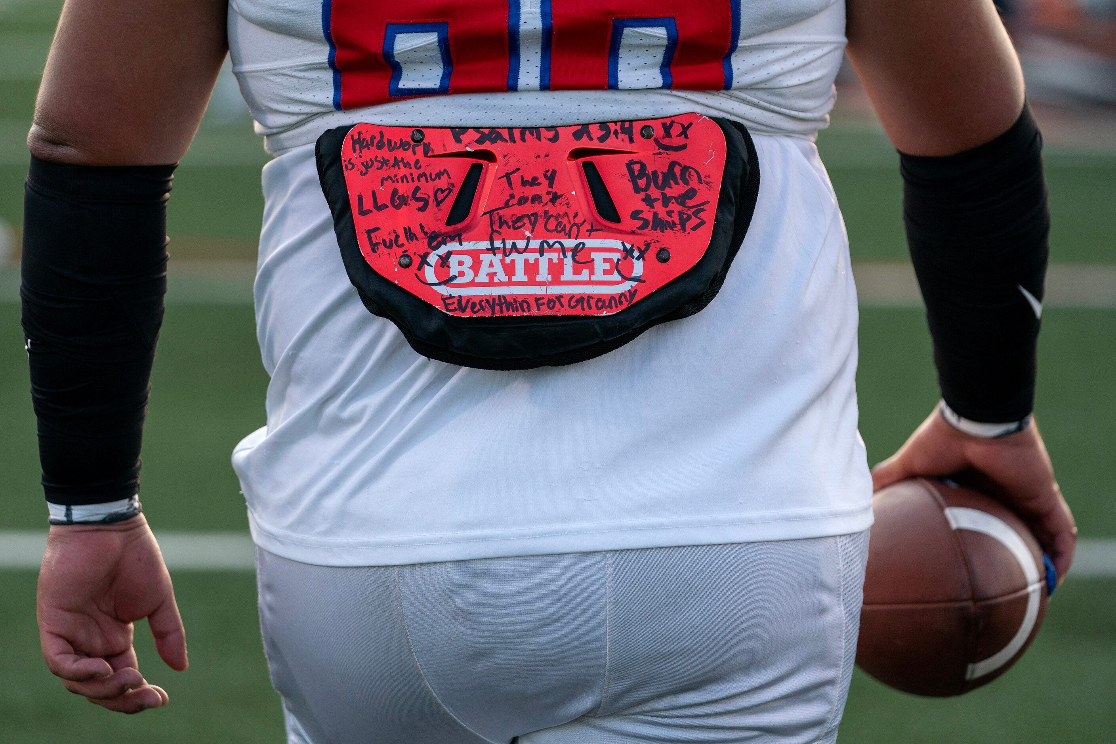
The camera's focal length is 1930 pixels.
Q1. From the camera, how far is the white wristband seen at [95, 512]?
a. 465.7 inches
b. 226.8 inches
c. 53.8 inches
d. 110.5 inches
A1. c. 53.8 inches

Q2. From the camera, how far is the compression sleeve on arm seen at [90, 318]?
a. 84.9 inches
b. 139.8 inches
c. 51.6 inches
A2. c. 51.6 inches

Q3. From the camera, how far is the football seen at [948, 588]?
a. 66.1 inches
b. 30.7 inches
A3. a. 66.1 inches

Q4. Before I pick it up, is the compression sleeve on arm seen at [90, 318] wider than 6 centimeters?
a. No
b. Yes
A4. b. Yes

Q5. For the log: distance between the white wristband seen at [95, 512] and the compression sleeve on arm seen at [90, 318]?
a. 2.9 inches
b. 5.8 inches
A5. b. 5.8 inches

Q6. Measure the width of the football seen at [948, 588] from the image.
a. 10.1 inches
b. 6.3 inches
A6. b. 6.3 inches

